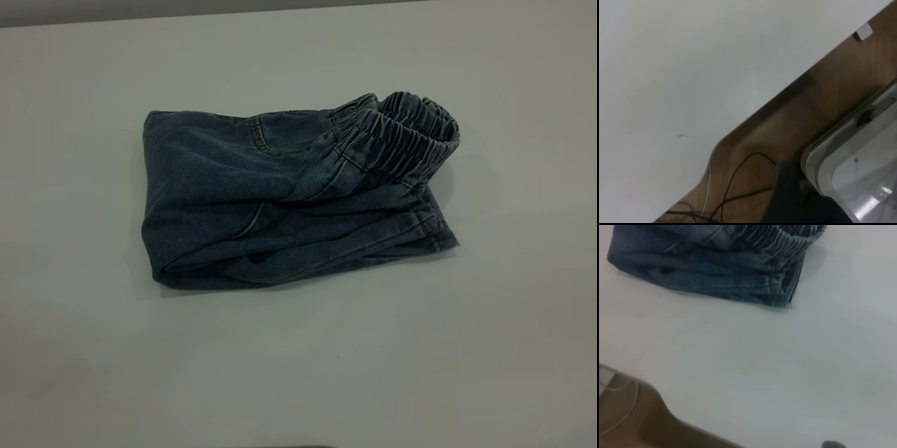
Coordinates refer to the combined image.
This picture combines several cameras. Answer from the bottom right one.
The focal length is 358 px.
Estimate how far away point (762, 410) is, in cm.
40.9
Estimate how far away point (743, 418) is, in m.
0.41
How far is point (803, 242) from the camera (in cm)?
42.1
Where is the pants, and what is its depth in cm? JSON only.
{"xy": [716, 260], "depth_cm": 45.0}
